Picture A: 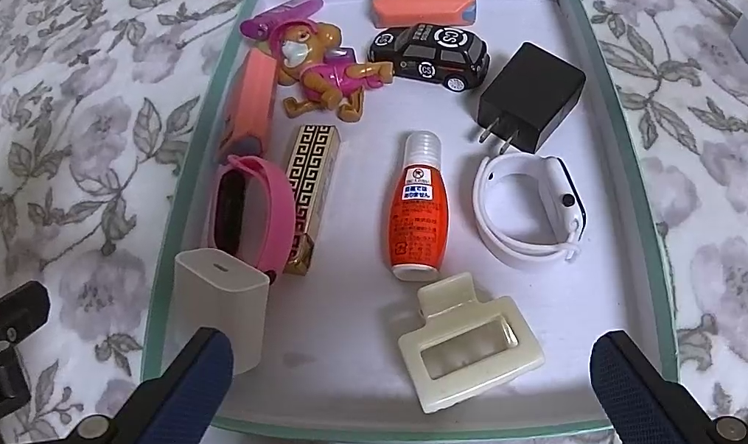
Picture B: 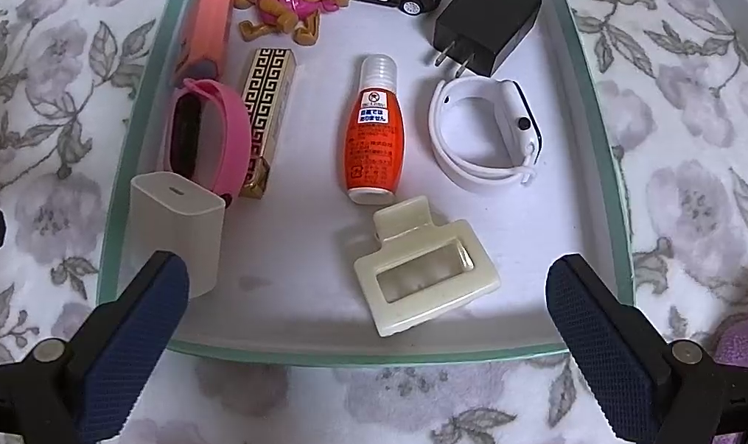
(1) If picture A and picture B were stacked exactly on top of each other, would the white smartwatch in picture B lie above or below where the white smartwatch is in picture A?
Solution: above
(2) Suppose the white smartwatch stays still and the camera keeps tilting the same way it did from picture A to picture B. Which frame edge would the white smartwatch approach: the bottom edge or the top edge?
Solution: the top edge
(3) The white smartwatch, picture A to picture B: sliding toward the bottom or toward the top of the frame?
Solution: toward the top
